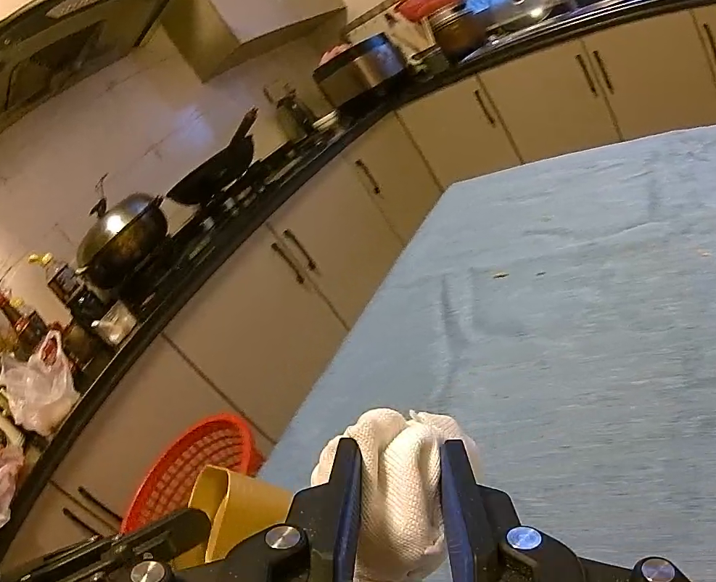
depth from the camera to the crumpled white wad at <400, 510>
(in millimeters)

106

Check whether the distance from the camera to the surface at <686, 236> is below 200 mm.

No

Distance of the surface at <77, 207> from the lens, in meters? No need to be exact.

1.19

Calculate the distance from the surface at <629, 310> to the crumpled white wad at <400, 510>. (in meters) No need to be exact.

0.22

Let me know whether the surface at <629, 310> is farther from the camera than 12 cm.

Yes

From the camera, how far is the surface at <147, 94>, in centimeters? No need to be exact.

140

